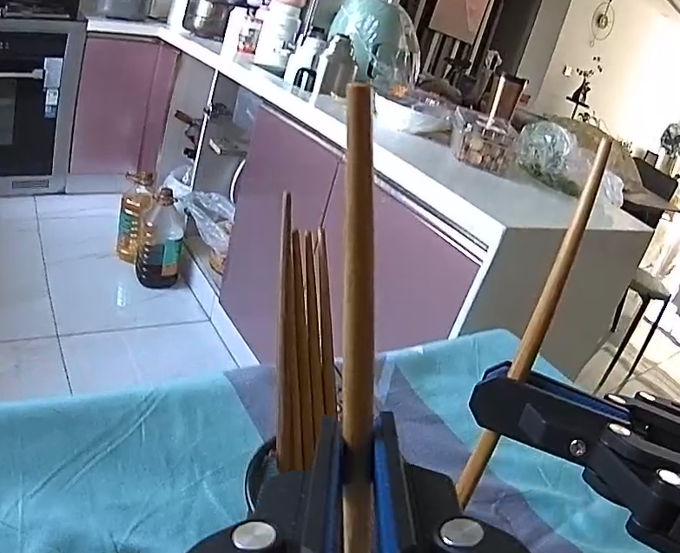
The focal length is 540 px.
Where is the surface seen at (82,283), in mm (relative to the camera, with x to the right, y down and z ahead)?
(-867, 19, 1654)

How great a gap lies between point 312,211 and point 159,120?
127.1cm

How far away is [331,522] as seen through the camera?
8.1cm

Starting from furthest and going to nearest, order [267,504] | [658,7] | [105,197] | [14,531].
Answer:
[658,7] → [105,197] → [14,531] → [267,504]

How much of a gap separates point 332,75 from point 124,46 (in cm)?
114.6

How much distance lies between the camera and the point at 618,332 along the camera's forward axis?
2.529m

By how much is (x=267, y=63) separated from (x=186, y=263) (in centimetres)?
73.8

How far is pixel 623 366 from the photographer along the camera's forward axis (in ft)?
7.966

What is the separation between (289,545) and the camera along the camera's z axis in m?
0.078

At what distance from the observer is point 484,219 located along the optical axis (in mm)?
759

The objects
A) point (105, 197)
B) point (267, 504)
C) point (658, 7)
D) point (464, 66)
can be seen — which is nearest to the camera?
point (267, 504)

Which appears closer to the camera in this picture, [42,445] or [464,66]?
[42,445]

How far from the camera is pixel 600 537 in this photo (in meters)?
0.353

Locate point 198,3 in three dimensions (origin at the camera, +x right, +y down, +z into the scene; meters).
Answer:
(-0.549, -1.053, 1.829)

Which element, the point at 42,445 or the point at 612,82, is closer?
the point at 42,445

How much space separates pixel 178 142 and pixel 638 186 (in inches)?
76.95

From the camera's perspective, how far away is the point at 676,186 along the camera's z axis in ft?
7.971

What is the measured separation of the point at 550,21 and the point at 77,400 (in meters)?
4.738

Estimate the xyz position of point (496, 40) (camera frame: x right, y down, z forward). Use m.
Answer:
(1.234, -1.890, 3.856)

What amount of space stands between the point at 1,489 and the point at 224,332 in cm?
139.1

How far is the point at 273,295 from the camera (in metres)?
1.346

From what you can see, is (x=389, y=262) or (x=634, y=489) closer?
(x=634, y=489)

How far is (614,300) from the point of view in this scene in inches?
42.84
